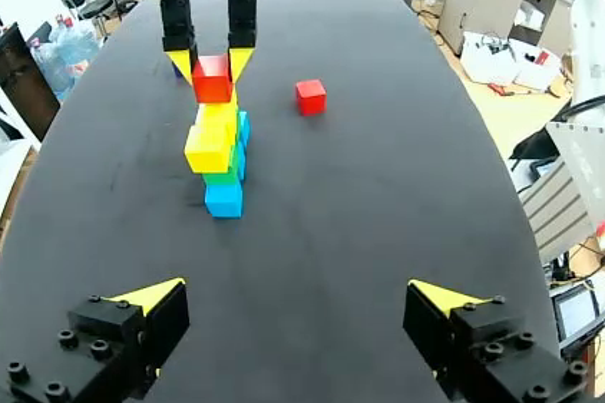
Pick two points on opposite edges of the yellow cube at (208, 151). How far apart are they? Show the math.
Actual span ≈ 3.9 cm
Opposite edges: (208, 126), (208, 172)
Apparent span = 172 - 126 = 46 px
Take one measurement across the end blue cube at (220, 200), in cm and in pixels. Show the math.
Actual span ≈ 3.4 cm
Opposite edges: (205, 200), (241, 200)
Apparent span = 241 - 205 = 36 px
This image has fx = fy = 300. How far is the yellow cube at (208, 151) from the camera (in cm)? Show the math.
Distance from the camera = focal length × actual span / apparent span = 300 × 3.9 / 46 = 25.4 cm
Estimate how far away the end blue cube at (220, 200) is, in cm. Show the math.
Distance from the camera = focal length × actual span / apparent span = 300 × 3.4 / 36 = 28.3 cm
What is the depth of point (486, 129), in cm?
36.6
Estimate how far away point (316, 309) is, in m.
0.245
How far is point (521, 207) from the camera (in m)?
0.294
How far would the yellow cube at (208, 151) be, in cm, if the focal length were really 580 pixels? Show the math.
Distance from the camera = focal length × actual span / apparent span = 580 × 3.9 / 46 = 49.2 cm
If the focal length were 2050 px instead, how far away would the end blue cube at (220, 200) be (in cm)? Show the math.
Distance from the camera = focal length × actual span / apparent span = 2050 × 3.4 / 36 = 193.6 cm
